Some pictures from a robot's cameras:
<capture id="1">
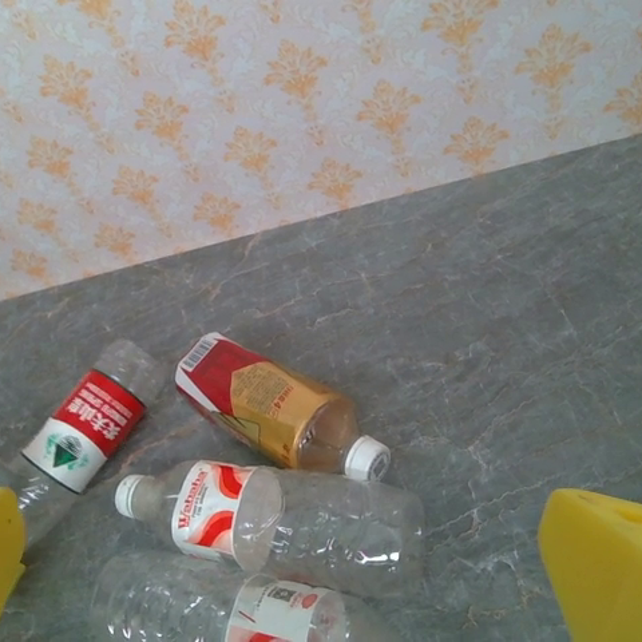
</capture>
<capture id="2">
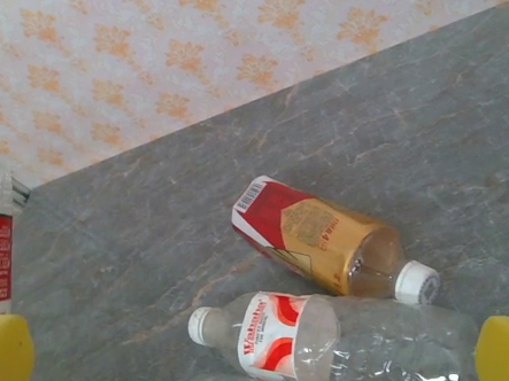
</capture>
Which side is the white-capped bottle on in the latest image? right
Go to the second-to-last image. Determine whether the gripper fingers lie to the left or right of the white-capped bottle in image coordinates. right
